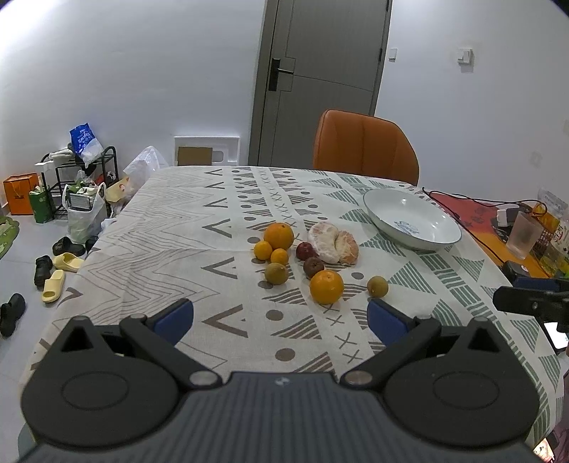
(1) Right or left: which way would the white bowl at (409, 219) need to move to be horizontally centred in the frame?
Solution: left
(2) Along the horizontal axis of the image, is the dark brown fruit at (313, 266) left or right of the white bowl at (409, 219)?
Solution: left
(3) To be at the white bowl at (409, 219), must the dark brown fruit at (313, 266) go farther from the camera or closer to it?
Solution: farther
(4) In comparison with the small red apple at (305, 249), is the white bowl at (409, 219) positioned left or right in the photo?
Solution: right
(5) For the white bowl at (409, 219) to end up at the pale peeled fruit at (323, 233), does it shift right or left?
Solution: left
